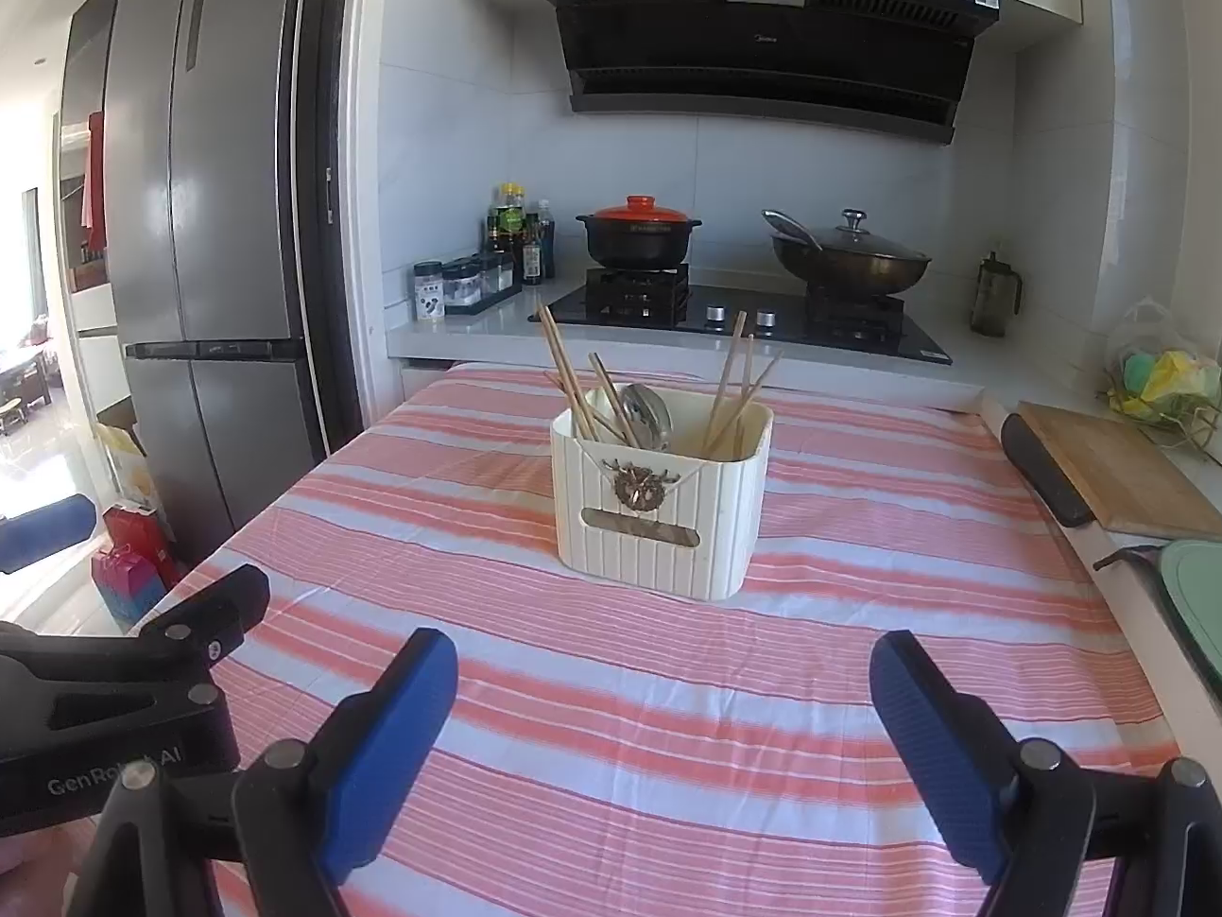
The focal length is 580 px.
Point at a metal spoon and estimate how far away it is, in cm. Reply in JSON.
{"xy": [647, 410], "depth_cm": 51.8}
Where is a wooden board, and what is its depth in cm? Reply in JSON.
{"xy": [1125, 478], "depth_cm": 50.6}
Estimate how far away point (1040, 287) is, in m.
0.984
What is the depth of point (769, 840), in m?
0.271
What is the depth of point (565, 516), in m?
0.464
